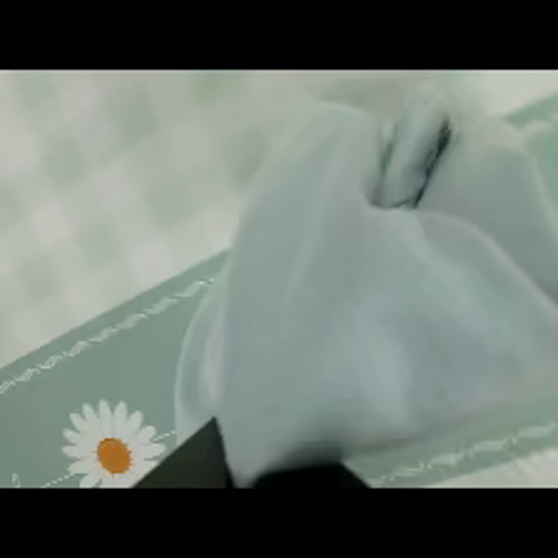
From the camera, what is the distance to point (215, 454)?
15.0 cm

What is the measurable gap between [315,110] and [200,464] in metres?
0.38

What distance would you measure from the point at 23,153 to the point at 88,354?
0.20 meters

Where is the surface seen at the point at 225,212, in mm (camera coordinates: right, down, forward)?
(-15, -85, 502)

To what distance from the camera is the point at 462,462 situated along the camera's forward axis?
1.614 feet

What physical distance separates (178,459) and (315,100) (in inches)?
15.00

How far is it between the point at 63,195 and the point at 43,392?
0.21 meters

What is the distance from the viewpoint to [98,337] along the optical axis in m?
0.57

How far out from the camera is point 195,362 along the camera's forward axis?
0.54 meters

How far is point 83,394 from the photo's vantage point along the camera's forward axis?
0.59 meters

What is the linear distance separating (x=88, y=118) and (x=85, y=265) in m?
0.14

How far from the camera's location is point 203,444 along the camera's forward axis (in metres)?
0.16

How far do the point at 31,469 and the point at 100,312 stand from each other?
0.706ft

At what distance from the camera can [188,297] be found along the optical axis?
20.91 inches

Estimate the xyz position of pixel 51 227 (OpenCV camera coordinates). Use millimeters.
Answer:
(-186, -80, 555)

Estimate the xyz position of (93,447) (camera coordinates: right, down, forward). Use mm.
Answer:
(-158, 146, 608)

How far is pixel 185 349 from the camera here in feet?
1.79

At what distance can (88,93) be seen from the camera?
20.04 inches
